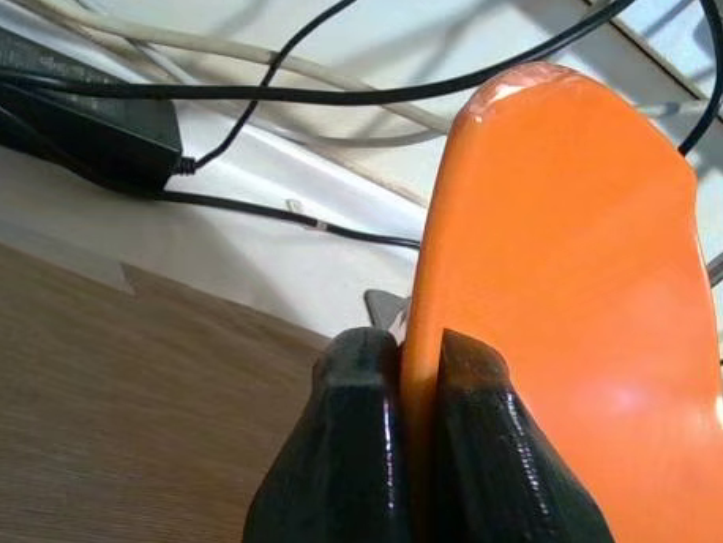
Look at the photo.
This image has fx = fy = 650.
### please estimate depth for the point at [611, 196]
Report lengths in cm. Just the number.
15.8

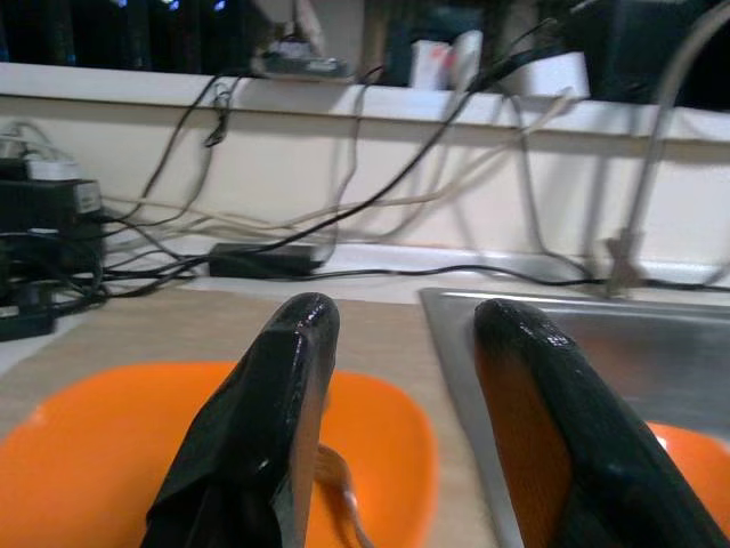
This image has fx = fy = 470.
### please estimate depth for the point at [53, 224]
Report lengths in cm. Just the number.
53.1

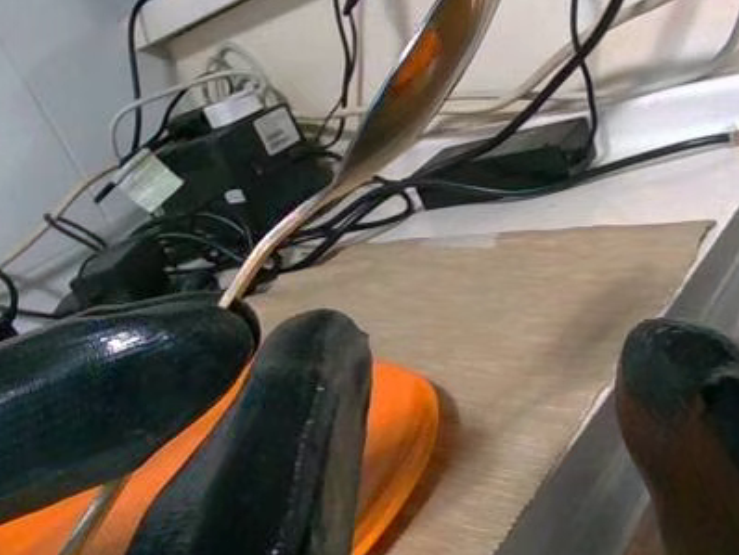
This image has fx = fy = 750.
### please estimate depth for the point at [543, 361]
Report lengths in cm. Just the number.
32.8

